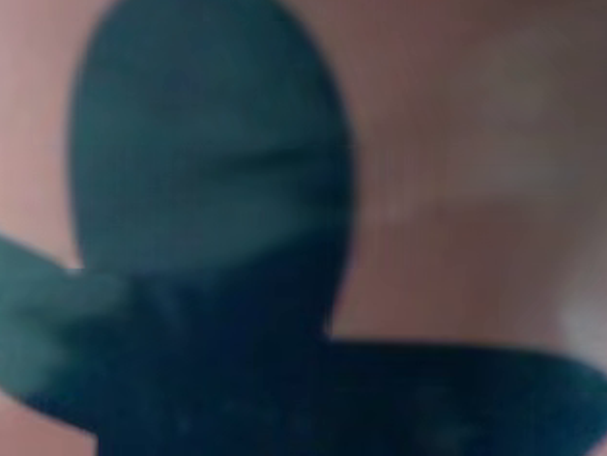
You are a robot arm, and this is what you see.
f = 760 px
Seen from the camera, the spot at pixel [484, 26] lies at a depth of 42 millimetres.
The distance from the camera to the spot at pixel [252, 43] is 42 millimetres.
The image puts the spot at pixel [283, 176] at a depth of 45 millimetres.
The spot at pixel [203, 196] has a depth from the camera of 46 millimetres.
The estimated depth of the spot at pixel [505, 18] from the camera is 42 millimetres.
